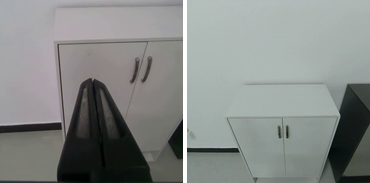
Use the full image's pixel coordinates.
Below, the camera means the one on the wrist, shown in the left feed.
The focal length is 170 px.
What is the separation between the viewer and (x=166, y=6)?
0.701 meters

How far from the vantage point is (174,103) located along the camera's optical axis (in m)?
0.682

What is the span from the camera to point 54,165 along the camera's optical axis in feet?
3.176

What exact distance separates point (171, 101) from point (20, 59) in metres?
0.641

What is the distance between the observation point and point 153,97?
2.090 feet

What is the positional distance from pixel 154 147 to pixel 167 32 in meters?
0.618

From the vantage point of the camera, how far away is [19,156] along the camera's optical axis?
3.218 ft

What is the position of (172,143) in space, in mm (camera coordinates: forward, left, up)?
(1070, -482, -314)

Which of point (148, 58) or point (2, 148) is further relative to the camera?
point (2, 148)

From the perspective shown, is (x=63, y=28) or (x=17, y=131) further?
(x=17, y=131)

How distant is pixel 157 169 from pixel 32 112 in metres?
0.787

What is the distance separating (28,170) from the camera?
935 mm

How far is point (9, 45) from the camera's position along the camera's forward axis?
2.299 feet

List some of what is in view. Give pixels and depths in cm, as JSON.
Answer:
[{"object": "cabinet", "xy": [137, 26], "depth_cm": 51.6}]

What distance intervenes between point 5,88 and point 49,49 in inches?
12.66

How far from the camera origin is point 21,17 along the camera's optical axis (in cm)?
63.9

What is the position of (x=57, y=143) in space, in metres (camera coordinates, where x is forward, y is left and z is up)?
(1.052, 0.210, -0.322)

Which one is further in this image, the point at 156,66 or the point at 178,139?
the point at 178,139
